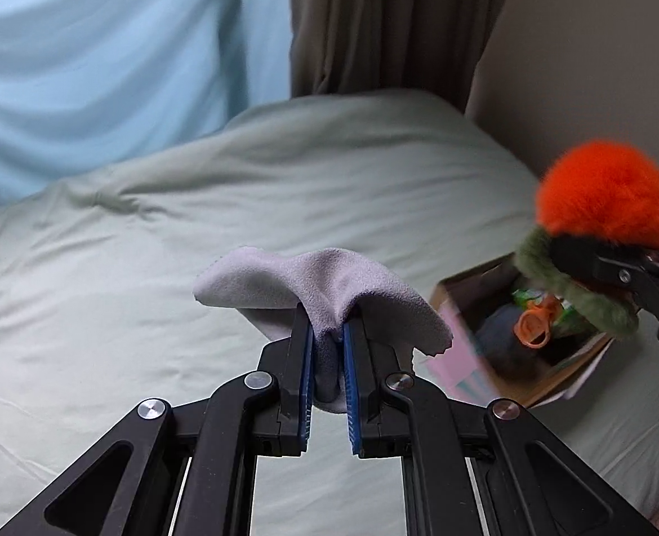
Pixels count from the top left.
1. Point to the bed. Write "null" for anything that's not in the picture.
(75, 322)
2. How far are point (56, 334) and point (244, 292) from each other (cm)? Reply in plain English.
Approximately 43 centimetres.
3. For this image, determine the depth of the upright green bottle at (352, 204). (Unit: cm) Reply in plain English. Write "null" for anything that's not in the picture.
null
4. Where in the image can you see the lilac cloth? Write "null" for anything that's not in the picture.
(328, 276)
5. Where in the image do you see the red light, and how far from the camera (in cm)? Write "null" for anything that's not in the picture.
null
